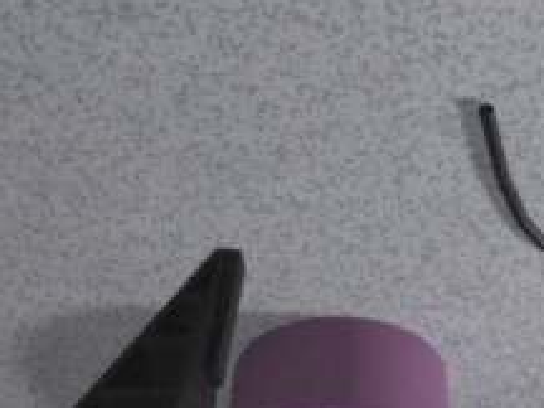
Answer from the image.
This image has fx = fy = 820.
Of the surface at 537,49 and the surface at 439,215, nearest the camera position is the surface at 537,49.
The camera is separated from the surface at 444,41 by 0.281 m.
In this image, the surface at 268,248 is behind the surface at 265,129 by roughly 0.052 m.
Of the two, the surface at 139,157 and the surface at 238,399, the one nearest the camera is the surface at 139,157.
